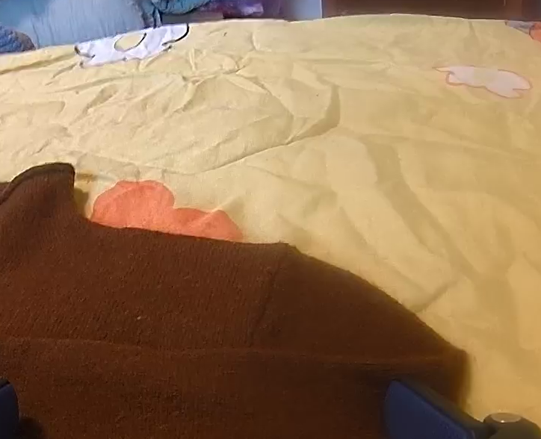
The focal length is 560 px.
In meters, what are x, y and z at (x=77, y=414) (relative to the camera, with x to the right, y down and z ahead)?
(-0.054, 0.055, 0.143)

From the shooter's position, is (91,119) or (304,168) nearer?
(304,168)

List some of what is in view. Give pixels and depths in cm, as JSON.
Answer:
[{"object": "brown knit sweater", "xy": [77, 306], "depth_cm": 18.3}, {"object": "yellow bed sheet", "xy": [398, 171], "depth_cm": 25.3}]

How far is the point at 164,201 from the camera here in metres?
0.244

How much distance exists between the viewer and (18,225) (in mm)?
221

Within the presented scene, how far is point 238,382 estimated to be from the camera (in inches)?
5.90

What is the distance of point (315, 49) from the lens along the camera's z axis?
16.07 inches

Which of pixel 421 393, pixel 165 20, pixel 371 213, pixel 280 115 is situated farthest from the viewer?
pixel 165 20

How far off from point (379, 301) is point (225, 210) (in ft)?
0.281

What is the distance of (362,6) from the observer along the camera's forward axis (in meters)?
2.176

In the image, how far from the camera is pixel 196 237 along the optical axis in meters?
0.215

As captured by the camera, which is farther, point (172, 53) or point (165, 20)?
point (165, 20)

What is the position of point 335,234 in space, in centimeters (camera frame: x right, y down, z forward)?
(2.5, 0.6, 21.5)

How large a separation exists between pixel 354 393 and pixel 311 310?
0.034 meters

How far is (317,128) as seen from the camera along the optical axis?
295mm

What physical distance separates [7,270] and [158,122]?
0.468 feet

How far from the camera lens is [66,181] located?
246 mm

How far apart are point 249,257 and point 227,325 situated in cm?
3.2
